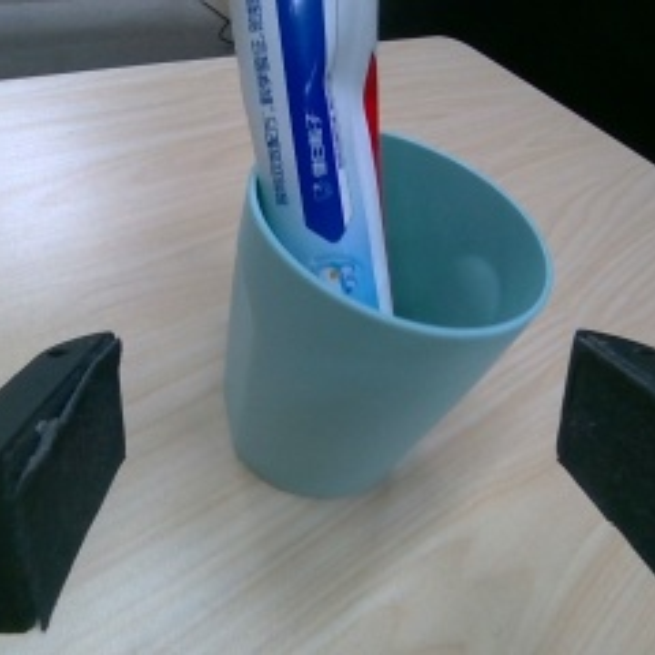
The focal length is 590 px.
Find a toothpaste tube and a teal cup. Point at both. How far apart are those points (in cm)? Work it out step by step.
Toothpaste tube: at (307, 39), depth: about 13.8 cm
Teal cup: at (345, 375), depth: about 14.9 cm
Gap across the image: about 8.0 cm
Depth gap = 14.9 - 13.8 = 1.1 cm
Distance = sqrt(gap across the image^2 + depth gap^2) = sqrt(8.0^2 + 1.1^2) = 8.1 cm
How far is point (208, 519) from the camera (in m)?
0.197
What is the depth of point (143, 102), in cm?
36.1
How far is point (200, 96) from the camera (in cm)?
38.2
